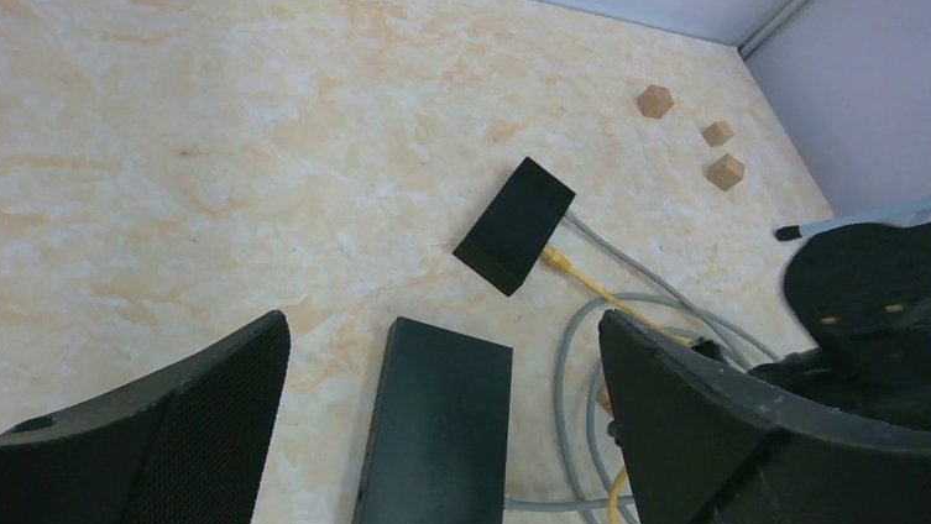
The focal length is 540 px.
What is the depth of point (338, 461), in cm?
37.2
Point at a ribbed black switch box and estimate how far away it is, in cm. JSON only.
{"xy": [430, 494], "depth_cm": 35.9}
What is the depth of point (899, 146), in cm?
76.7
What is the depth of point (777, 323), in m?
0.616
